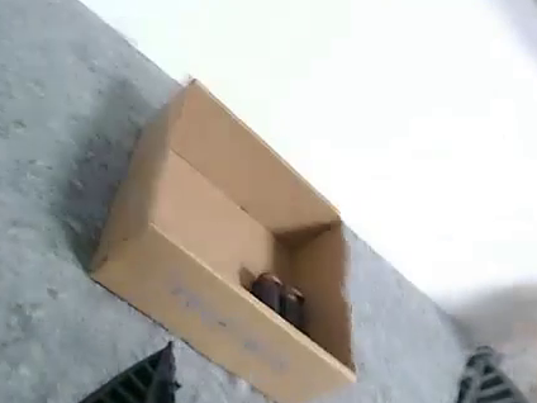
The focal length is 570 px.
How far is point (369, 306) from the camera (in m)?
0.501
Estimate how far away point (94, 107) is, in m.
0.364
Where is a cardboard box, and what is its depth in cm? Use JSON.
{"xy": [145, 237], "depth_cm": 26.3}
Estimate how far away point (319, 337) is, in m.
0.363
